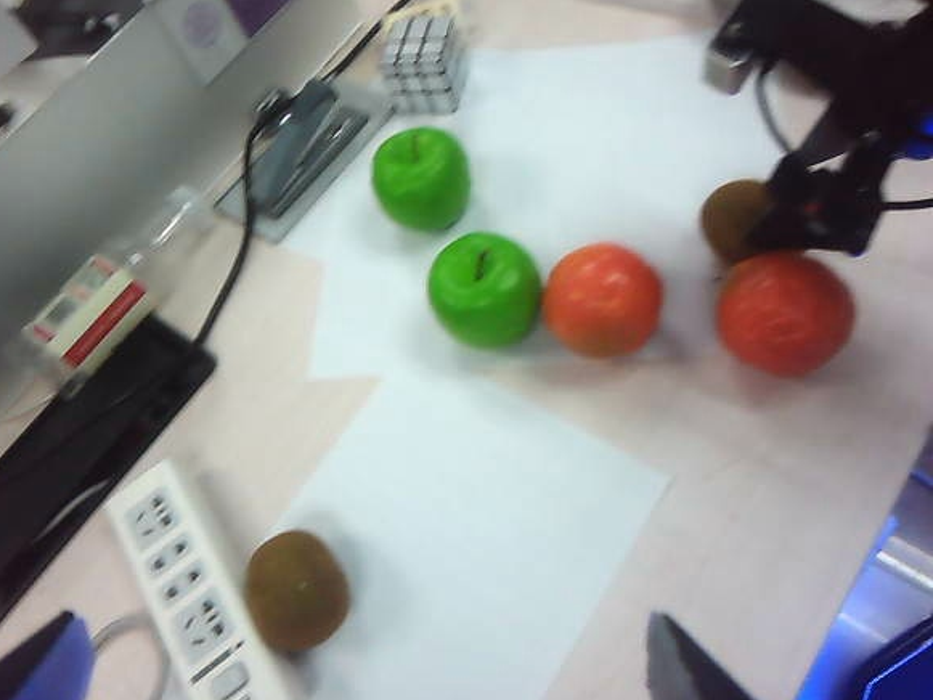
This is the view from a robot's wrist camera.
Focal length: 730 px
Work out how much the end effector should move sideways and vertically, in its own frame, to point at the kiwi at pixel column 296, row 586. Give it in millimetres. 74 mm to the left; 262 mm down
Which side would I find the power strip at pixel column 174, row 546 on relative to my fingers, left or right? left
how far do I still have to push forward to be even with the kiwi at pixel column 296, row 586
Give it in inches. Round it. 9 in
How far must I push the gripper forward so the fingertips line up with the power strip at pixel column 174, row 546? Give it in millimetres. 291 mm
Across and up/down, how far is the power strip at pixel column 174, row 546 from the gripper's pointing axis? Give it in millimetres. 166 mm to the left; 281 mm down
